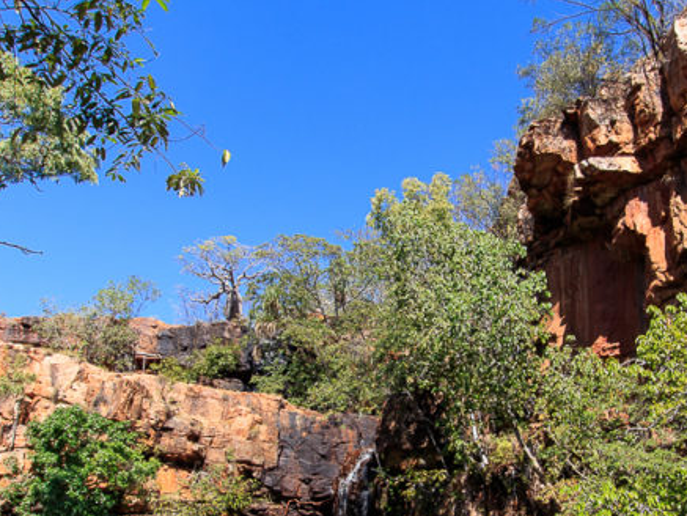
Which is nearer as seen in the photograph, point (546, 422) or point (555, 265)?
point (546, 422)

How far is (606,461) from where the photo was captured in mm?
19372

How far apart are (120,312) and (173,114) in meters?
40.2

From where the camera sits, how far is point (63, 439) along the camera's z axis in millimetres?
25099

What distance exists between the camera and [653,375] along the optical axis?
1372 cm

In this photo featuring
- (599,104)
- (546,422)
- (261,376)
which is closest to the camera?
(546,422)

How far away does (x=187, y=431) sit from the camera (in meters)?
29.3

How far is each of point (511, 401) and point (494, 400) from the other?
0.56m

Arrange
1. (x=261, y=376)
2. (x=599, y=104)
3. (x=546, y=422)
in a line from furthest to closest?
(x=261, y=376)
(x=599, y=104)
(x=546, y=422)

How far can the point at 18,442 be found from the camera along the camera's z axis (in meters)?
28.9

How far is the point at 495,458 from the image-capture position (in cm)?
2578

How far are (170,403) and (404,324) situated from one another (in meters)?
9.30

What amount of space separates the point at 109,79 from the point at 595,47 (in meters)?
34.5

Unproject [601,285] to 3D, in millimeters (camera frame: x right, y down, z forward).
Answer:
(10208, 1116, 31690)

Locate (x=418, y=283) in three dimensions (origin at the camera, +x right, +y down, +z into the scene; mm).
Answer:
(2588, 931, 27495)

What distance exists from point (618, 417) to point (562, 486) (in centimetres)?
454

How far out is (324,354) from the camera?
123ft

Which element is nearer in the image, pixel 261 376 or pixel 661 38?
pixel 661 38

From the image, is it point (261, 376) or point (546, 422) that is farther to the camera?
point (261, 376)

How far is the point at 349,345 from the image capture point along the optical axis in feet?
124

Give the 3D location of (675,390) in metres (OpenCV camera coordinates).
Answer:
(5.50, 2.20, 12.99)

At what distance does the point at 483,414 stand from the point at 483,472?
1882 millimetres

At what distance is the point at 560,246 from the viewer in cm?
3336
